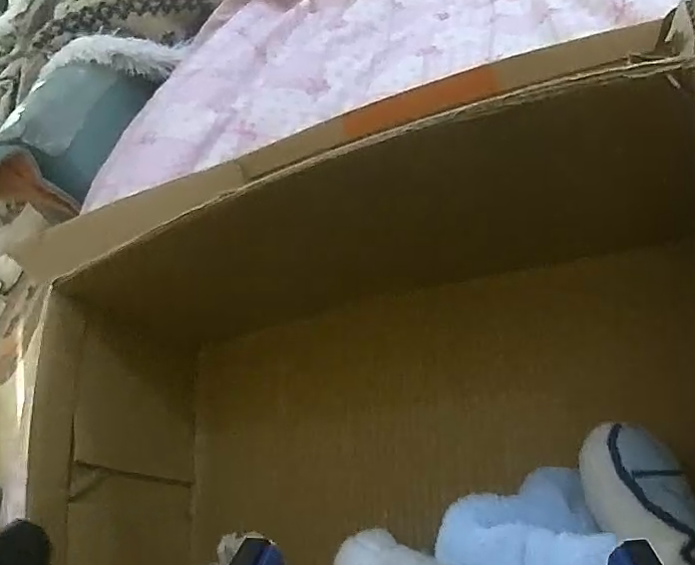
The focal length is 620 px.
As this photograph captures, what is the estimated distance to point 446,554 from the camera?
0.17 metres

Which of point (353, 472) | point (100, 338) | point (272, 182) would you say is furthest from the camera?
point (100, 338)

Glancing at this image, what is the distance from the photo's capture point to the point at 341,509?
257 millimetres

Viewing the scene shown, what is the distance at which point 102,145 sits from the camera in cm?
62.3

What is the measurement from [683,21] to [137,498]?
1.034 ft

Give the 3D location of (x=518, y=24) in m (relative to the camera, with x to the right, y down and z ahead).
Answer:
(0.155, -0.258, 0.552)

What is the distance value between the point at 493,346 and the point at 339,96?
0.41 meters

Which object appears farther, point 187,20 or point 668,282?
point 187,20

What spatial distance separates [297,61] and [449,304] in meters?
0.48

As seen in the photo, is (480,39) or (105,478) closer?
(105,478)

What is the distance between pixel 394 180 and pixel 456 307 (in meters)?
0.08

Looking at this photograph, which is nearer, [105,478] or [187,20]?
[105,478]

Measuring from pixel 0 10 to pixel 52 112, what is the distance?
290.2cm

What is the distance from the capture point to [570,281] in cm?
23.8

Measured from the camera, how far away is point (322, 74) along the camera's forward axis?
0.63 m

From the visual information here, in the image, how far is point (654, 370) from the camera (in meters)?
0.20

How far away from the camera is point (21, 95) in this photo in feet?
2.20

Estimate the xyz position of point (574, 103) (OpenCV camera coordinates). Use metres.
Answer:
(0.060, -0.051, 0.157)

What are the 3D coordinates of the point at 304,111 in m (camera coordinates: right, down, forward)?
(-0.045, -0.167, 0.588)

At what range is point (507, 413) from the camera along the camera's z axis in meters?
0.23

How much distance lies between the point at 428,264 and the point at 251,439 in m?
0.13

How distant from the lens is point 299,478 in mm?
277

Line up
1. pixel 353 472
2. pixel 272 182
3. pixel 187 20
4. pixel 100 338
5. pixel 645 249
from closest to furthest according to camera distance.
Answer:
1. pixel 272 182
2. pixel 645 249
3. pixel 353 472
4. pixel 100 338
5. pixel 187 20
